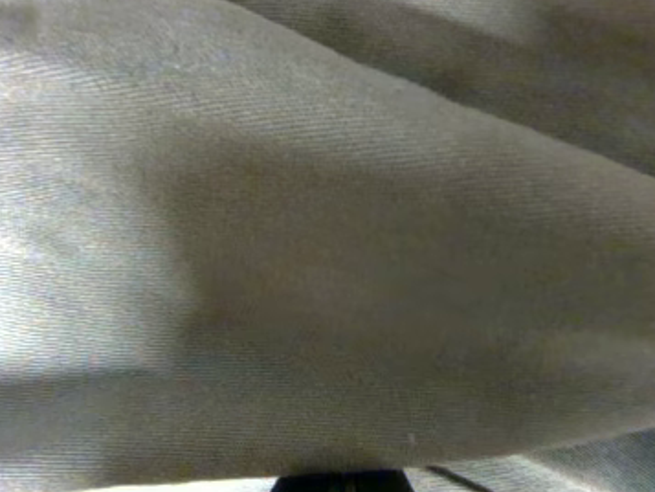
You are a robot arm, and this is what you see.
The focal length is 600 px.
gripper line-up move for the cloth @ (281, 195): 0.9 centimetres left and 4.1 centimetres up
the cloth distance along gripper axis: 1.0 centimetres
